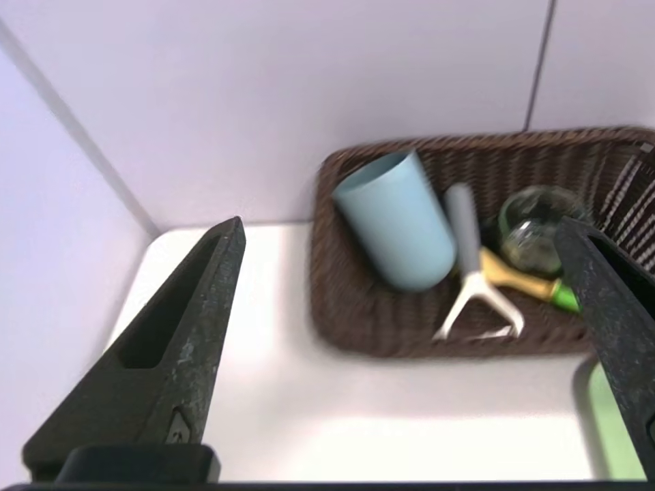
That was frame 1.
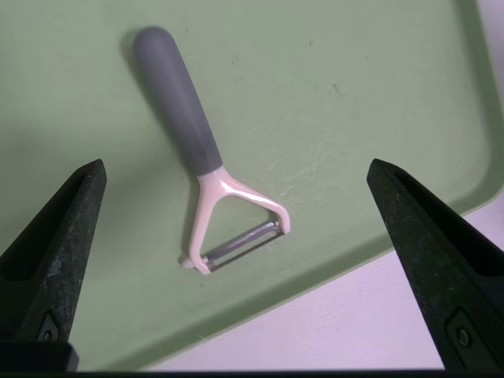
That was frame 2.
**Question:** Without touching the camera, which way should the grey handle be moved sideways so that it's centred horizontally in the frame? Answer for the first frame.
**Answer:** left

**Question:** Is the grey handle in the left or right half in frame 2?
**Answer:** left

